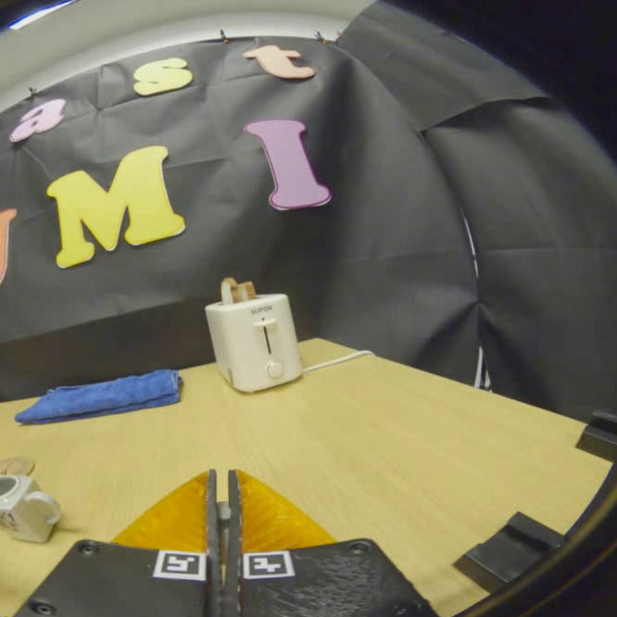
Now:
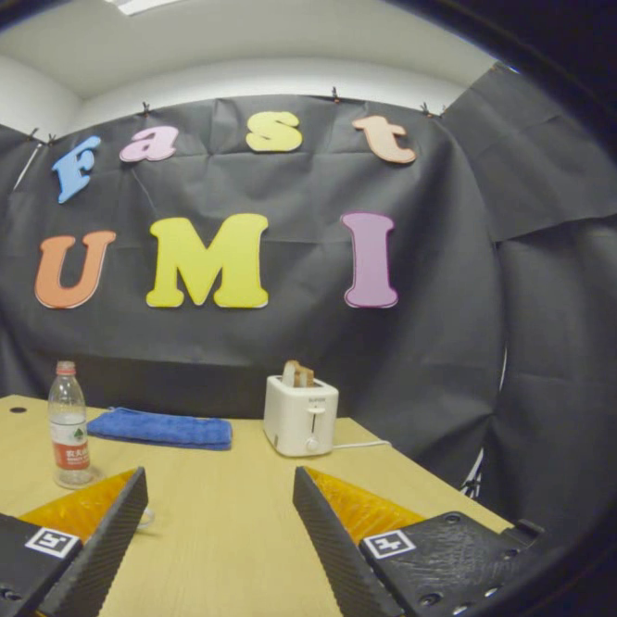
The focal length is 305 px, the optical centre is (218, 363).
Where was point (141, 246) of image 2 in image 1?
[42, 212]
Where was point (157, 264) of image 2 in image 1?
[61, 223]
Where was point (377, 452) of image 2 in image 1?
[360, 365]
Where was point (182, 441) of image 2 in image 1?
[123, 401]
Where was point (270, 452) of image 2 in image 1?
[229, 392]
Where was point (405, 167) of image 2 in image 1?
[305, 80]
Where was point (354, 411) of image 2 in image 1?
[320, 329]
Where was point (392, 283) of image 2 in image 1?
[319, 180]
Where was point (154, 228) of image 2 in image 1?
[50, 189]
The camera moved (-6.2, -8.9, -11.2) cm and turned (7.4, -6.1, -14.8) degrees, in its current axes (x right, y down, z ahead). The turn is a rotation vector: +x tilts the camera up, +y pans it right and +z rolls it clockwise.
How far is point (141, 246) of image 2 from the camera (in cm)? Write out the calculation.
Match in image 1: (42, 212)
Lens distortion: too large to triangulate
Depth ≈ 94.1 cm
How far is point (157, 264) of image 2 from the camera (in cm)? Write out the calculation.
Match in image 1: (61, 223)
Lens distortion: too large to triangulate
Depth ≈ 92.6 cm
